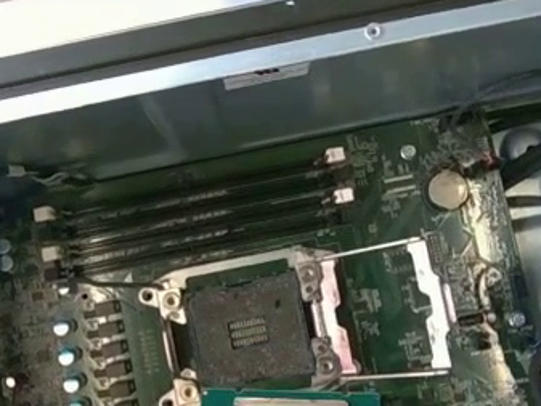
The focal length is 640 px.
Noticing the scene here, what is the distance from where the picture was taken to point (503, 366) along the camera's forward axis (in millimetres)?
321

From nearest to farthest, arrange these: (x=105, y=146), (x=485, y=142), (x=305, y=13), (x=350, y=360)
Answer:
(x=305, y=13) < (x=105, y=146) < (x=350, y=360) < (x=485, y=142)

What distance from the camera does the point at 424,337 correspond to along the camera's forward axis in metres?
0.32

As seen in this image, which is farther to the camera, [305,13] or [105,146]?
[105,146]

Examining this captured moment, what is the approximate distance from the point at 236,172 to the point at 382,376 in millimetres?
127

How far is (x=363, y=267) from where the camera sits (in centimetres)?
32.6

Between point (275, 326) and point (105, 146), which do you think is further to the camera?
point (275, 326)

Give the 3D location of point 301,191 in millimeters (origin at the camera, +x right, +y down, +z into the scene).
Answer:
(15, -5, 327)

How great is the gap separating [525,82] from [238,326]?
185 mm

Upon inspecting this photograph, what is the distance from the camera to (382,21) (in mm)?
186

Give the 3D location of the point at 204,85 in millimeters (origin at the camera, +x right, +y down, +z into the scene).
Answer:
(-23, -40, 221)

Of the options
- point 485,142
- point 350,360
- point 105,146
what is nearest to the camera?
point 105,146

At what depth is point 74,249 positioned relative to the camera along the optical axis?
32.1 cm

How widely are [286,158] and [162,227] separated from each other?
0.238ft

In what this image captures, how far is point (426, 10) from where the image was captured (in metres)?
0.19

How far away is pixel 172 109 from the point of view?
0.790ft

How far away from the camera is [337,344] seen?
31.2 cm

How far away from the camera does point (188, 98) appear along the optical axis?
0.23 m

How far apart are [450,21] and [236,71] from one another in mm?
63

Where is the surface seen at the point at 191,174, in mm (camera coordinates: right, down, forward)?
(-41, -15, 329)

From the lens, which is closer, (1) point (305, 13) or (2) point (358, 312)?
(1) point (305, 13)

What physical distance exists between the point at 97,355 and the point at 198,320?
55mm

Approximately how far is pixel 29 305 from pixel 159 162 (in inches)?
3.92
